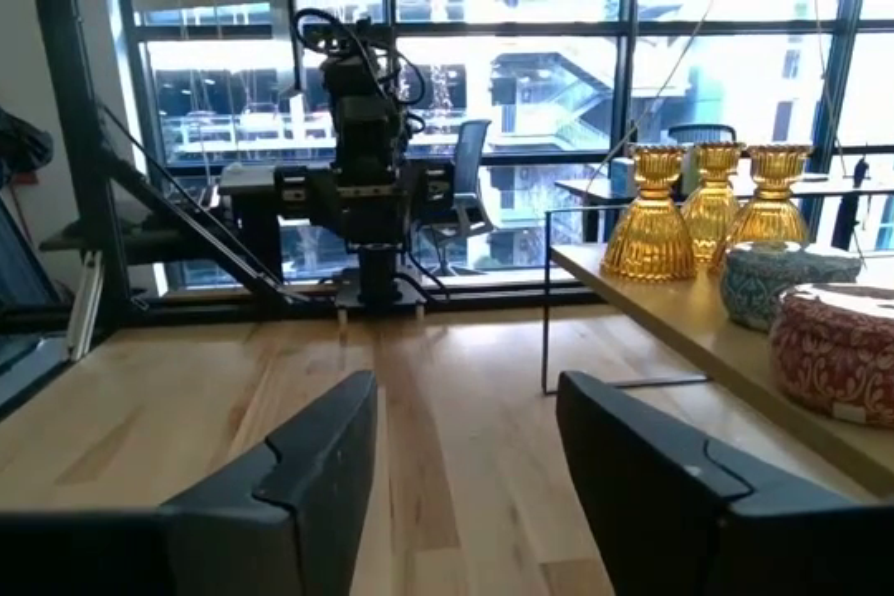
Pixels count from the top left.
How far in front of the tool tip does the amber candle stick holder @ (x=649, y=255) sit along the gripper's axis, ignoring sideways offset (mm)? 286mm or so.
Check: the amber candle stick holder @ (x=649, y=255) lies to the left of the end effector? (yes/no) No.
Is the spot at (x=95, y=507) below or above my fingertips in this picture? The spot at (x=95, y=507) appears below the fingertips in the picture.
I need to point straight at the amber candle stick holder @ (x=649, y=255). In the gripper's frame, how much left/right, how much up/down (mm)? Move the gripper 154mm to the right and 52mm down.
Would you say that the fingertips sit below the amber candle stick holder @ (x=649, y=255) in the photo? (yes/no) Yes.
